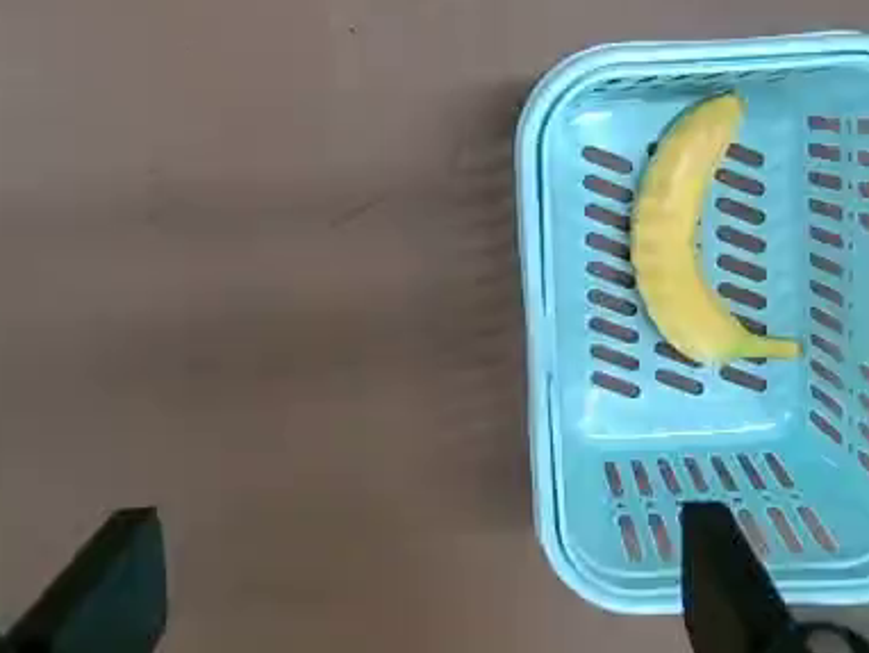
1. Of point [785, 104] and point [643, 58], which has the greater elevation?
Point [643, 58].
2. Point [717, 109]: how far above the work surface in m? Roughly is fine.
0.02 m.
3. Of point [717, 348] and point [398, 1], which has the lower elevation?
Point [398, 1].
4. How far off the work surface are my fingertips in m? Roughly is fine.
0.39 m.
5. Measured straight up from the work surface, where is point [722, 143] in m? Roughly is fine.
0.02 m.
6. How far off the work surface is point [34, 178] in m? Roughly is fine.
0.00 m.
